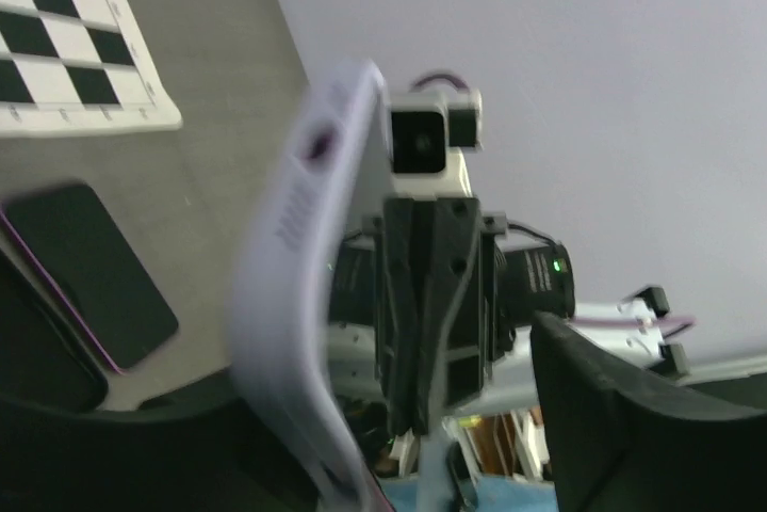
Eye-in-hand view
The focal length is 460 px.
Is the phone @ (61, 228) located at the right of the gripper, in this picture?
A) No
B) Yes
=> A
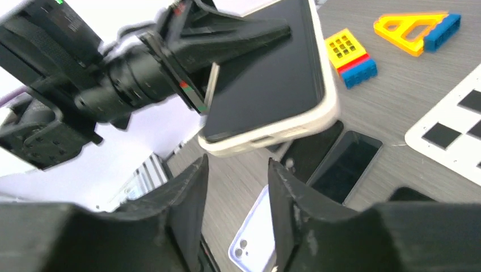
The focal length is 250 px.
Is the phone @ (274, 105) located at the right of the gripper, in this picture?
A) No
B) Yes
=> B
